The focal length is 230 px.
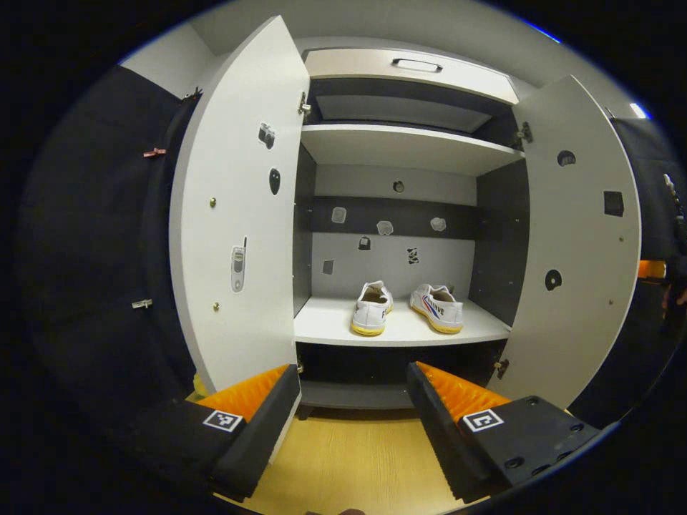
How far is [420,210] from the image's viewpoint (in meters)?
0.685

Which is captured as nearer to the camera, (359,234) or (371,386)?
(371,386)

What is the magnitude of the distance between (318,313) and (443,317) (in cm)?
32.5

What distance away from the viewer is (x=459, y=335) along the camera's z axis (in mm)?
441

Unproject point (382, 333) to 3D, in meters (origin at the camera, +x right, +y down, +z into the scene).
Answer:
(0.085, 0.192, 0.477)

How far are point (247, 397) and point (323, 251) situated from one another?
673 millimetres

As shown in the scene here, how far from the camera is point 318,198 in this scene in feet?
2.413

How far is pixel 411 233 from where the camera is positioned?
27.57 inches

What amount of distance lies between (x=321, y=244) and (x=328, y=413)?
1.993 feet

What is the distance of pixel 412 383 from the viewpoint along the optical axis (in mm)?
122

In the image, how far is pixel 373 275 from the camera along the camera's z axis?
2.429 feet

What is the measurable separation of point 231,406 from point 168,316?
0.822 meters

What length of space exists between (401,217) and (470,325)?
0.424m

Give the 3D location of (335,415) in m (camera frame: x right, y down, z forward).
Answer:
(-0.027, 0.507, 0.500)

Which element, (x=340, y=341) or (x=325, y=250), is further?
(x=325, y=250)

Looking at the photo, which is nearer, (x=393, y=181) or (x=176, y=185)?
(x=176, y=185)

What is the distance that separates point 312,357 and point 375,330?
31.7 centimetres

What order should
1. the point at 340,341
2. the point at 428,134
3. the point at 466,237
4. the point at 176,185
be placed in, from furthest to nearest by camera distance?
the point at 466,237, the point at 340,341, the point at 428,134, the point at 176,185

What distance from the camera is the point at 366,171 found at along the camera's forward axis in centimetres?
69.8

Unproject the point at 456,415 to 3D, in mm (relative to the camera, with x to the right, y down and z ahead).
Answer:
(50, 81, 69)

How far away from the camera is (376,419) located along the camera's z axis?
1.582ft

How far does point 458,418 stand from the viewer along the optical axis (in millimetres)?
67

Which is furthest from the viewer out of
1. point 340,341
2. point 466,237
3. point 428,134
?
point 466,237
